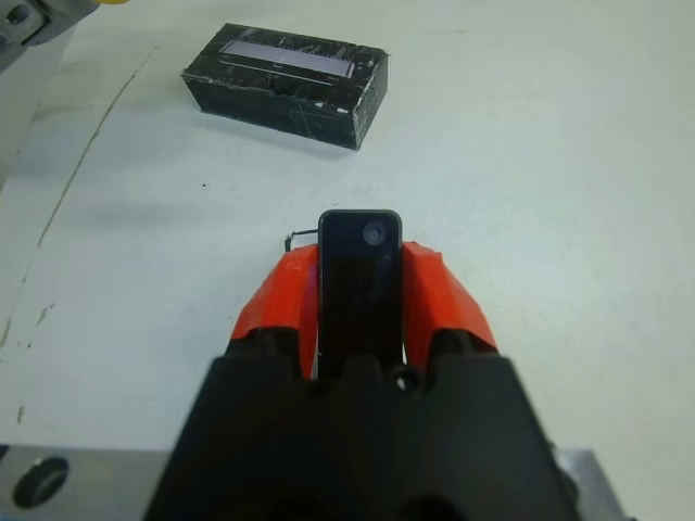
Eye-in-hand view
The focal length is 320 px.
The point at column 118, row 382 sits 14.7 centimetres from the camera.
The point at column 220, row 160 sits 19.3 centimetres from the camera.
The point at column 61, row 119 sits 21.7 centimetres from the camera.
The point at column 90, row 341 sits 15.5 centimetres from the camera.
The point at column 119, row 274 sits 16.8 centimetres from the camera.
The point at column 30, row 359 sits 15.3 centimetres from the camera.
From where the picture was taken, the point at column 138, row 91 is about 22.2 centimetres away.
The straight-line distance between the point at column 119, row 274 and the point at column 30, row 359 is 5.6 centimetres.
